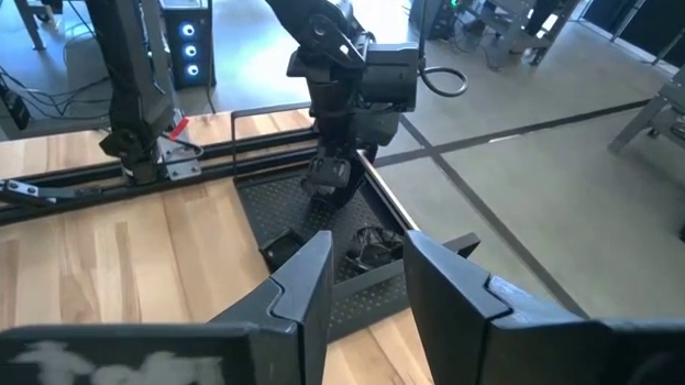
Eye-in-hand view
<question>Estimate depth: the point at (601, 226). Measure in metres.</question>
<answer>2.05 metres</answer>
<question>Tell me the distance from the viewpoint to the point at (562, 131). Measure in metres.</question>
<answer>2.69 metres</answer>
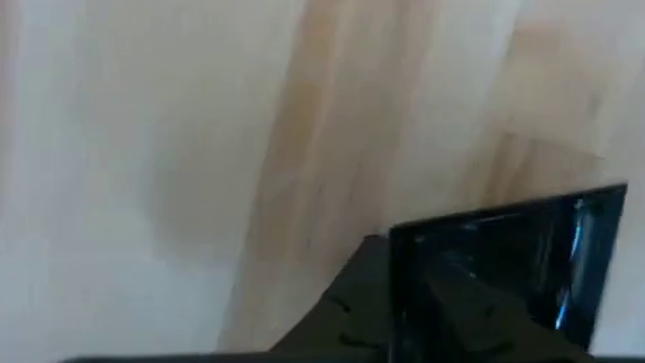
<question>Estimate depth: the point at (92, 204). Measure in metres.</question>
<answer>0.08 metres</answer>
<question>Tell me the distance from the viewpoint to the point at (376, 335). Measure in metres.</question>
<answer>0.06 metres</answer>
